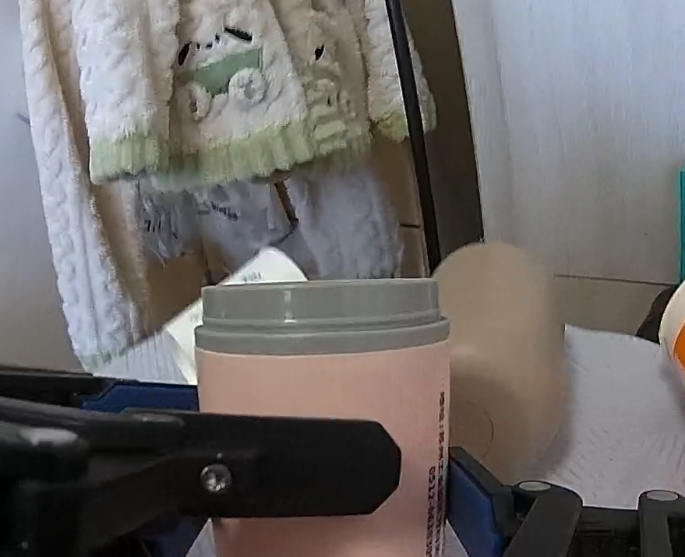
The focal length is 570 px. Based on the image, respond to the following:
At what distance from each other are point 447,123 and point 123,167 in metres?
0.615

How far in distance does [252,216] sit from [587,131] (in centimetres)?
75.4

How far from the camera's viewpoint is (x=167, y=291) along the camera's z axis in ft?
4.604

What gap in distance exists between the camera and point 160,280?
1397 mm

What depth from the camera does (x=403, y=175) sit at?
105.0 cm

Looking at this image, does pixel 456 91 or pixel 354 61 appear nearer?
pixel 354 61

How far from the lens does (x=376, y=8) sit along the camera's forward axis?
792mm

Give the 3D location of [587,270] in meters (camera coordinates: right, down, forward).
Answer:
(0.370, -0.017, 0.823)

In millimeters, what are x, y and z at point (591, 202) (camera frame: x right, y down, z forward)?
(359, -114, 783)

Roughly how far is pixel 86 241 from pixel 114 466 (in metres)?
0.866

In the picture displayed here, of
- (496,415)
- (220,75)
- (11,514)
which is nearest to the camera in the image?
(11,514)

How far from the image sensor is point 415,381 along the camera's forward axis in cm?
11.5

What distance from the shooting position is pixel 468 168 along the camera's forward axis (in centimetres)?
108.1

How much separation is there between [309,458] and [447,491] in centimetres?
4.7

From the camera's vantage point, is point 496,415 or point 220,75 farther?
point 220,75

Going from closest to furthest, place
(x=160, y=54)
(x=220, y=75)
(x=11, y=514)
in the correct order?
(x=11, y=514), (x=160, y=54), (x=220, y=75)

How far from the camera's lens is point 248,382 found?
0.113 metres

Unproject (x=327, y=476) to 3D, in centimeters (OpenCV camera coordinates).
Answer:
(-0.2, 3.0, 8.5)

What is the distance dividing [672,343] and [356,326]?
7.36 inches

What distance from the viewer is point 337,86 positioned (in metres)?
0.785

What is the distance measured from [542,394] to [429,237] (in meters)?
0.518

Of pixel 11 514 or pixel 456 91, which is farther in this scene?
pixel 456 91

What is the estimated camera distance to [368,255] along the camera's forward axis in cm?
102.0
